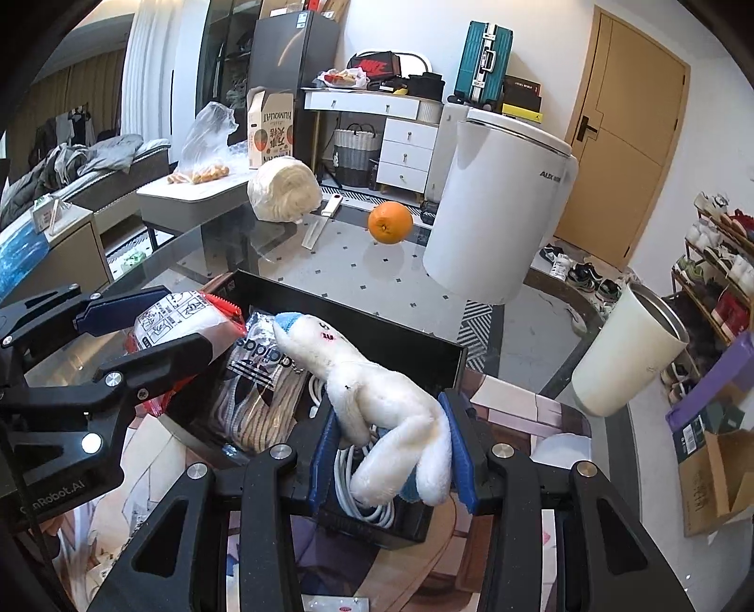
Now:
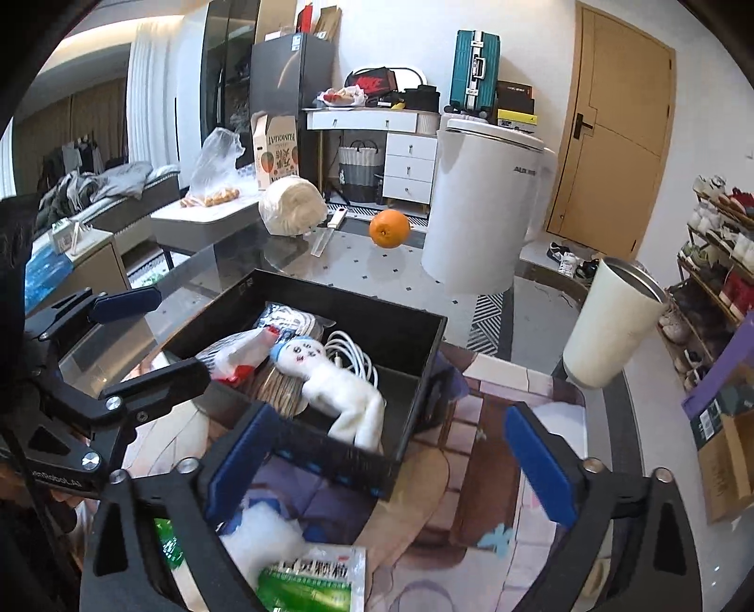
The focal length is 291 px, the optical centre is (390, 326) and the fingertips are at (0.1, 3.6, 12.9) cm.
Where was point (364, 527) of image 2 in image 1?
[365, 577]
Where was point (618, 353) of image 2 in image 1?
[632, 385]
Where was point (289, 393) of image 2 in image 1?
[277, 425]
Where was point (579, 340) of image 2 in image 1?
[592, 367]
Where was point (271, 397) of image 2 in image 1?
[256, 430]
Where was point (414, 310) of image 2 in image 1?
[429, 336]
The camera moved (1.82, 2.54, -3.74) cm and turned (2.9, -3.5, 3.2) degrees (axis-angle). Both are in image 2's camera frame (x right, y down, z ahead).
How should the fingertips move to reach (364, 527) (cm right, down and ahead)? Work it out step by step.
Match in image 1: (365, 577)
Lens distortion: too large to triangulate
Depth by eye ≈ 15.4 cm
Right of the camera ≈ -1.7 cm
Down from the camera ≈ 13.0 cm
Offset = (right, down, depth) − fingertips = (-1.7, 13.0, 15.4) − (0.1, 3.6, 12.9) = (-1.8, 9.4, 2.5) cm
If I closed now, would that point be between the fingertips? no
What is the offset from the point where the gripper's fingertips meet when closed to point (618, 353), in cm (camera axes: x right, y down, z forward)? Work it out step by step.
Match in image 1: (632, 385)
Lens distortion: too large to triangulate
Depth by eye ≈ 21.4 cm
Right of the camera ≈ 21.9 cm
Down from the camera ≈ 2.6 cm
Offset = (right, down, depth) − fingertips = (21.9, 2.6, 21.4) − (0.1, 3.6, 12.9) = (21.8, -1.0, 8.5) cm
If I closed now, would that point be between the fingertips? no
